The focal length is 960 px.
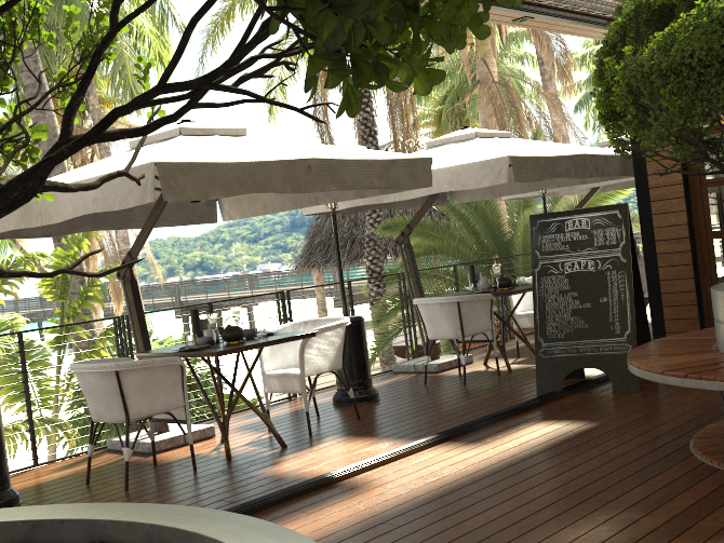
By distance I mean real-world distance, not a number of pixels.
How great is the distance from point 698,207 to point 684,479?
4308 millimetres

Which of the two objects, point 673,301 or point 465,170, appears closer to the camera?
point 465,170

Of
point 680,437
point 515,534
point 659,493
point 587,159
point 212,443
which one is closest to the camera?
point 515,534

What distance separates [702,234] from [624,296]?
5.34ft

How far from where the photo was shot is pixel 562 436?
5885 millimetres

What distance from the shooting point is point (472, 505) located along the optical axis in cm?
461

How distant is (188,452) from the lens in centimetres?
674

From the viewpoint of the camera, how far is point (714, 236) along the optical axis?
8.36m

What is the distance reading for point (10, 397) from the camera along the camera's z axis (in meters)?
12.6

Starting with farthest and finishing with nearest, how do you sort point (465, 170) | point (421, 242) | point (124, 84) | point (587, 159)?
point (124, 84), point (421, 242), point (587, 159), point (465, 170)

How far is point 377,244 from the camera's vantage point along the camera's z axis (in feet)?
53.7

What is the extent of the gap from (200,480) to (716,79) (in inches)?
145

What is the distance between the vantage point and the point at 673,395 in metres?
6.79

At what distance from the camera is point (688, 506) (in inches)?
166

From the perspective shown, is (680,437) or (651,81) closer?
(651,81)

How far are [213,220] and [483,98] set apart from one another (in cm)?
1215

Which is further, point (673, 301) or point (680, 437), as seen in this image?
point (673, 301)

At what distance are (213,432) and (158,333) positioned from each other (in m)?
54.0

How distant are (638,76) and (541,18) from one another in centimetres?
381

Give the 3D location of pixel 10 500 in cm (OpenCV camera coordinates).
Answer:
(-208, 136, 562)

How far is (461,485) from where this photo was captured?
5008 millimetres

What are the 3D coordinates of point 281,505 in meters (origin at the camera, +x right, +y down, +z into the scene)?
(-0.42, 1.23, 5.01)

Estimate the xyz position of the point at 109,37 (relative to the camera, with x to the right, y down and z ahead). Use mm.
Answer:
(-470, -437, 1769)
